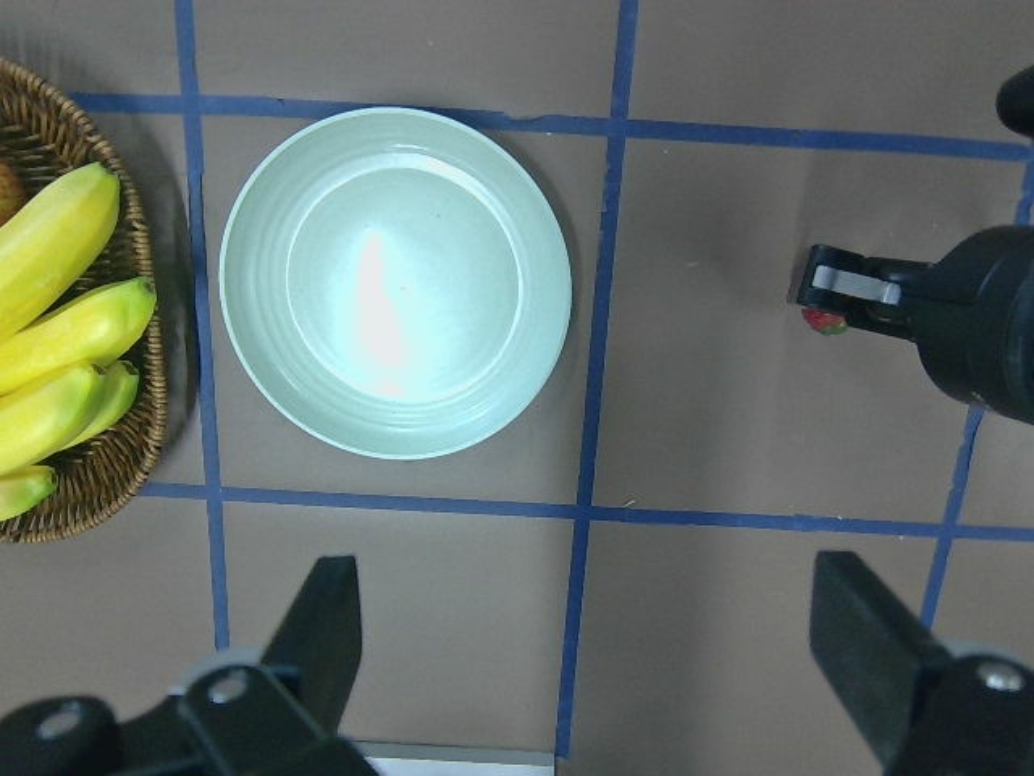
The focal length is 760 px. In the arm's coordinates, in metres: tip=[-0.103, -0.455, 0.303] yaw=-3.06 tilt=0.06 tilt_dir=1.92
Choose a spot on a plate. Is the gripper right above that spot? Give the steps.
Plate: at (396, 267)
Where the gripper would land: (553, 324)
Gap right in the picture ≈ -0.091 m
Gap up in the picture ≈ 0.033 m
Picture right, in the arm's axes = (cos(yaw), sin(yaw)) = (cos(-3.06), sin(-3.06)) = (-0.997, -0.082)
Picture up, in the arm's axes = (-sin(yaw), cos(yaw)) = (0.082, -0.997)
Move = gap right × picture right + gap up × picture up = -0.091 × (-0.997, -0.082) + 0.033 × (0.082, -0.997) = (0.093, -0.025) m
Target = tip + move = (-0.103, -0.455) + (0.093, -0.025) = (-0.010, -0.480) m
Distance to move = √(0.093² + (-0.025)²) = 0.096 m
Lined up (within 0.02 m)? 0.096 ≥ 0.02, so no
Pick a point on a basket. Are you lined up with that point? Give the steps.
Basket: at (49, 136)
Where the gripper would land: (553, 324)
Gap right in the picture ≈ -0.275 m
Gap up in the picture ≈ 0.109 m
Picture right, in the arm's axes = (cos(yaw), sin(yaw)) = (cos(-3.06), sin(-3.06)) = (-0.997, -0.082)
Picture up, in the arm's axes = (-sin(yaw), cos(yaw)) = (0.082, -0.997)
Move = gap right × picture right + gap up × picture up = -0.275 × (-0.997, -0.082) + 0.109 × (0.082, -0.997) = (0.283, -0.086) m
Target = tip + move = (-0.103, -0.455) + (0.283, -0.086) = (0.180, -0.541) m
Distance to move = √(0.283² + (-0.086)²) = 0.296 m
Lined up (within 0.02 m)? 0.296 ≥ 0.02, so no
